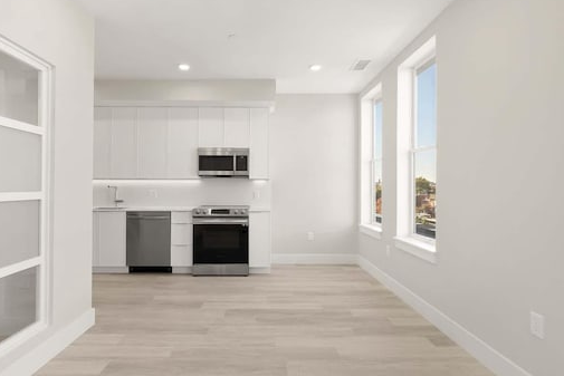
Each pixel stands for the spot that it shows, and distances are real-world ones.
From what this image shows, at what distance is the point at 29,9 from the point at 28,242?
1466 mm

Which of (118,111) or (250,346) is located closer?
(250,346)

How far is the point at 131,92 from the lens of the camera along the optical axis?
5.07 metres

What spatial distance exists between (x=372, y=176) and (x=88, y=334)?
4.25 meters

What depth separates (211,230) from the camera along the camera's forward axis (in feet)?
17.0

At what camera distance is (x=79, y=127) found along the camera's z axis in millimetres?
2925

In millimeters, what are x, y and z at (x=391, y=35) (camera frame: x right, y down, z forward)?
(1021, -1436, 3667)

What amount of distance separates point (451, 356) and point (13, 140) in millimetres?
3173

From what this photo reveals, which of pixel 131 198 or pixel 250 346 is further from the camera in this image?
pixel 131 198

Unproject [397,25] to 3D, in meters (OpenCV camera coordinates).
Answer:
(1.01, -1.44, 3.44)

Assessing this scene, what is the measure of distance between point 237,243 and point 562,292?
3.77 metres

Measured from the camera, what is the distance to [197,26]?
341cm

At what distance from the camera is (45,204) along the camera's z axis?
254cm

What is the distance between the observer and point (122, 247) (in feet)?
16.8

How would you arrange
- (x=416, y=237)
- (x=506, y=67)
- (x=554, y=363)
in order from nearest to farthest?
(x=554, y=363) < (x=506, y=67) < (x=416, y=237)

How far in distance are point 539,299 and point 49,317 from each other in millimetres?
3005

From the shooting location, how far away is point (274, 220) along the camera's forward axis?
5970 millimetres

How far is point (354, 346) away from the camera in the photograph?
284 cm

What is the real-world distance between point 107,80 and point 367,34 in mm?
3459

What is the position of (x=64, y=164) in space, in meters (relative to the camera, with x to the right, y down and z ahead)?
(-1.58, -0.17, 2.71)

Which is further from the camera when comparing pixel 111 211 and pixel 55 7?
pixel 111 211

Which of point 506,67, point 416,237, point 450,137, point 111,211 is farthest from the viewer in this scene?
point 111,211

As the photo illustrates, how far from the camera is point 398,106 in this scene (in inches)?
168
